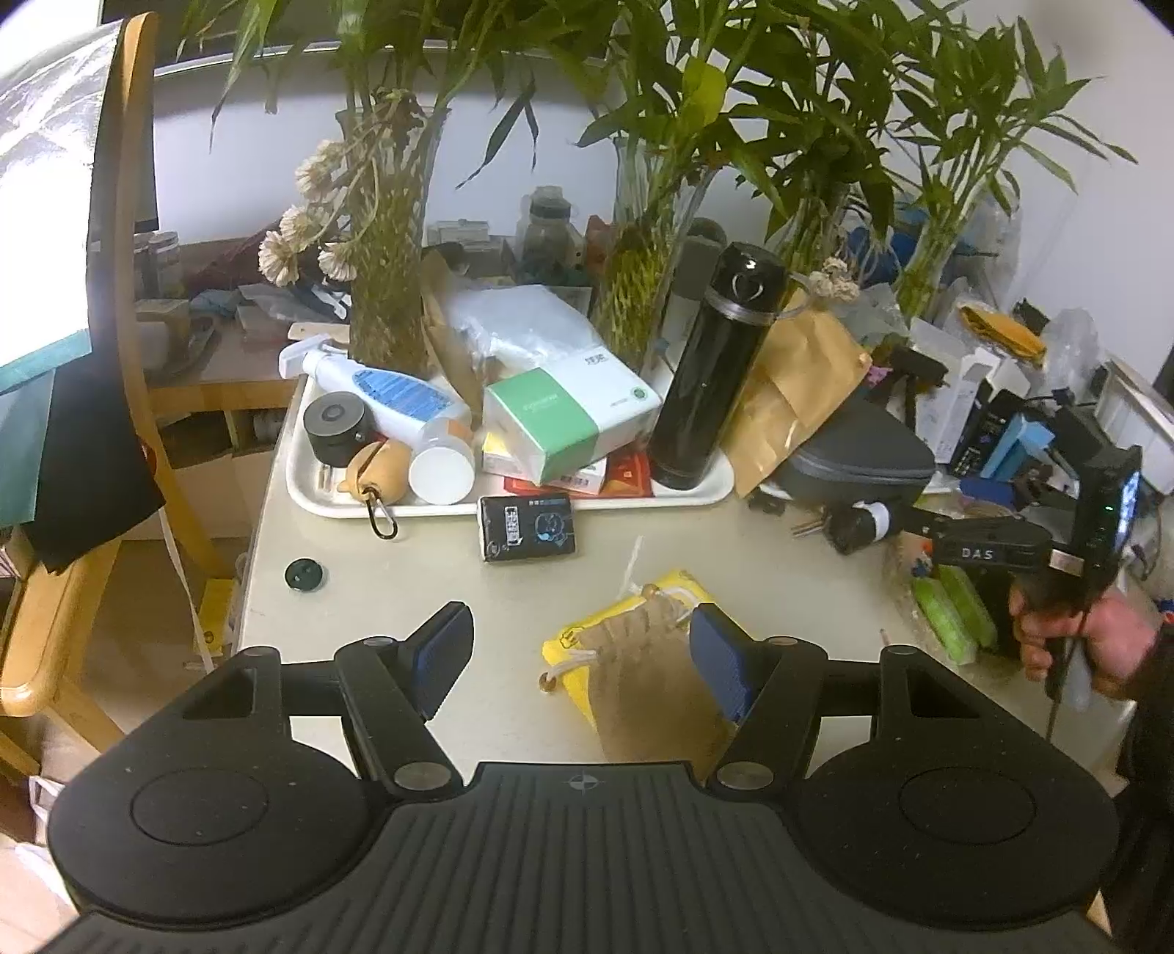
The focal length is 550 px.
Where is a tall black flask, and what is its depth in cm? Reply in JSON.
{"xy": [709, 368], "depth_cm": 45.1}
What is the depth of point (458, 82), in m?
0.358
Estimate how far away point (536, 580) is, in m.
0.426
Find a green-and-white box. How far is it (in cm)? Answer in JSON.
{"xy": [566, 419], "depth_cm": 44.1}
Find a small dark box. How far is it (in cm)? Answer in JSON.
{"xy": [525, 529], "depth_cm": 42.0}
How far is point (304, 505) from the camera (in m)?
0.404
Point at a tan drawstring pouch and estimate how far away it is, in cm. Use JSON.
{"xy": [646, 683], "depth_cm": 32.7}
